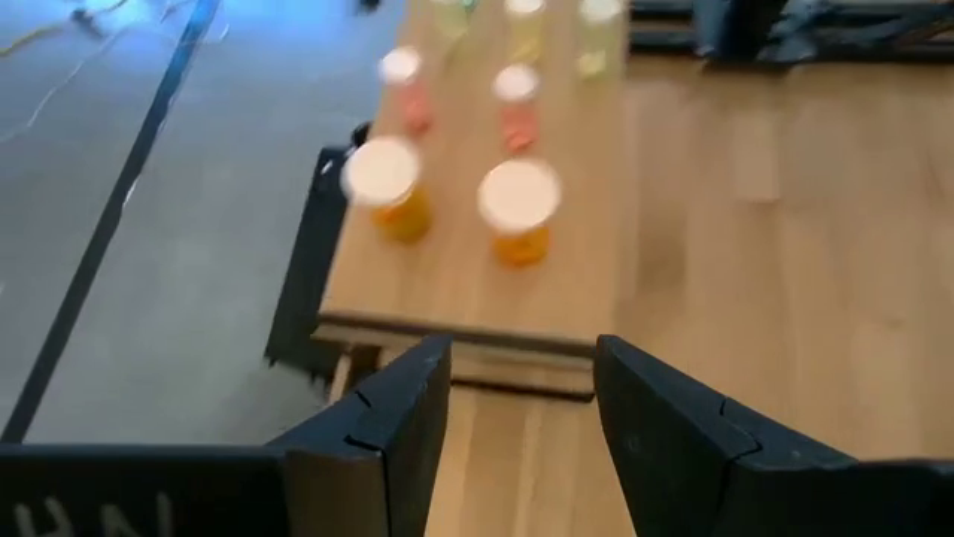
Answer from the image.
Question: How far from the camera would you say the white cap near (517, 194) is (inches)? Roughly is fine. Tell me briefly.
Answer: Approximately 11in.

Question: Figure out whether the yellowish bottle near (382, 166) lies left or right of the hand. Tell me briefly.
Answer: Going by the photo, left.

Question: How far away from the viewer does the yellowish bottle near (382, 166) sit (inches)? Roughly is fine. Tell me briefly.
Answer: The camera is 12in from the yellowish bottle near (382, 166).

